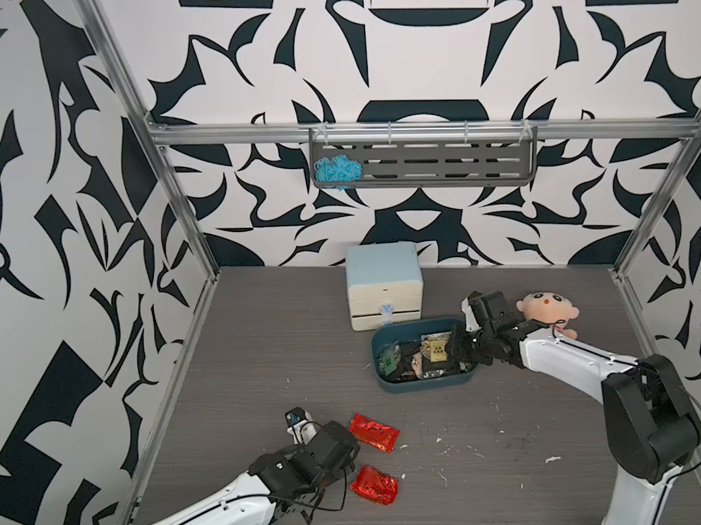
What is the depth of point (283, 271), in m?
1.254
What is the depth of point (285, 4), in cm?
76.9
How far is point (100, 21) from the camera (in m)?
0.773
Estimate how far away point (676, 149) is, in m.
0.989
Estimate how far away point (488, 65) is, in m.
0.855
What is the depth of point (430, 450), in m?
0.900
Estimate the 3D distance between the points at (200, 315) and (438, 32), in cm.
89.1
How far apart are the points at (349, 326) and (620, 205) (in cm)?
76.2
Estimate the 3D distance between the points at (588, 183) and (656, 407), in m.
0.685
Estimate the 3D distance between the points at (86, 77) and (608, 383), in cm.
99.1
